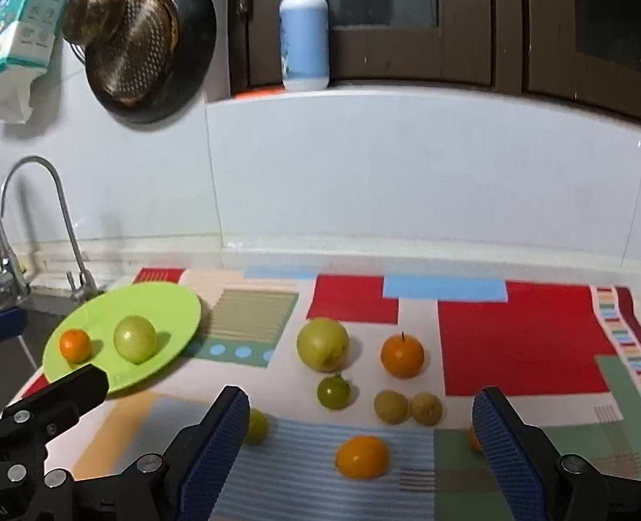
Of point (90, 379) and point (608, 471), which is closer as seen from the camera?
point (90, 379)

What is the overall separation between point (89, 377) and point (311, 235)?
0.38m

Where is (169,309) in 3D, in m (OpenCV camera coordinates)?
(-0.194, 0.059, 0.429)

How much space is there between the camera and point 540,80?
379mm

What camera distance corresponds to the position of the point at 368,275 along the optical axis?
462 mm

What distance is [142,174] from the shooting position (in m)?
0.50

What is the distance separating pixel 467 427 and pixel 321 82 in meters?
0.41

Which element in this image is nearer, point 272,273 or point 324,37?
point 324,37

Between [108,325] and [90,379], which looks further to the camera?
[108,325]

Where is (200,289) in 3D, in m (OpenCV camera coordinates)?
(-0.168, 0.039, 0.482)

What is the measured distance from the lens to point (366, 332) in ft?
1.26

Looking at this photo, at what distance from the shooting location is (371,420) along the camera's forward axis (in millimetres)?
274

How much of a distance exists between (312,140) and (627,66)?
0.48 metres

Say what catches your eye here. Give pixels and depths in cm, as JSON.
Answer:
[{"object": "big yellow-green fruit", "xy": [322, 343], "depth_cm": 31.5}, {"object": "pump bottle", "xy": [302, 30], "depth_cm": 37.2}, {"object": "green apple", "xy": [134, 338], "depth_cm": 33.0}, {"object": "green plate", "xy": [168, 304], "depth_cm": 43.9}]

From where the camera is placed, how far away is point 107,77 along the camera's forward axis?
1.271 ft

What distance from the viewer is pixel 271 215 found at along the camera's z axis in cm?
48.3

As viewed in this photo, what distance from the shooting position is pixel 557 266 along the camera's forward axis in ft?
1.33

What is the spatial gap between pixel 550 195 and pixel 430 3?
0.31m
